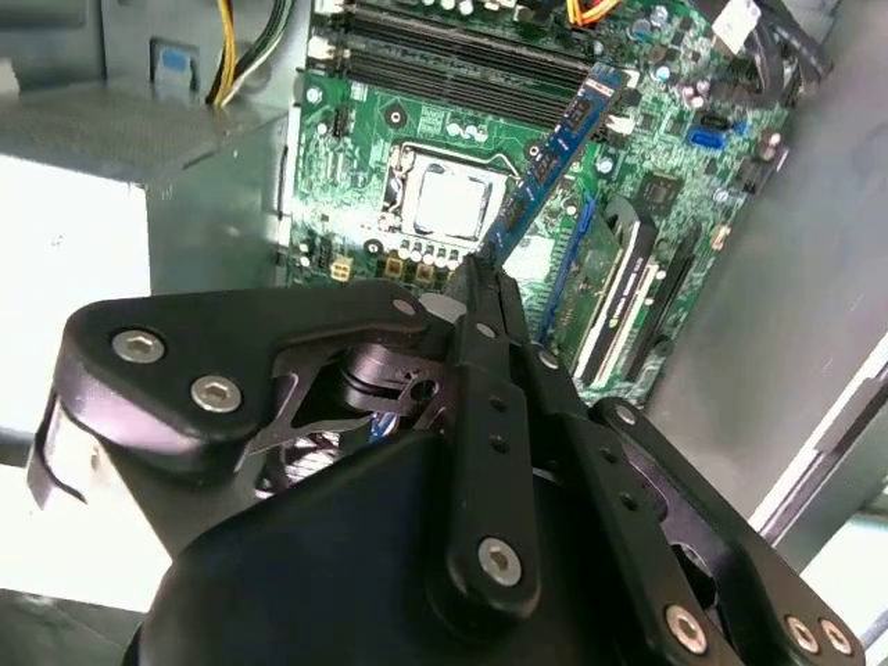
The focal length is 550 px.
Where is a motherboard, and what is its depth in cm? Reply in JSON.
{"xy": [436, 97], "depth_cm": 27.8}
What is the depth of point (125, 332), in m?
0.073
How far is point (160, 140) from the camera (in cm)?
21.0
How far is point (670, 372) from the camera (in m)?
0.345
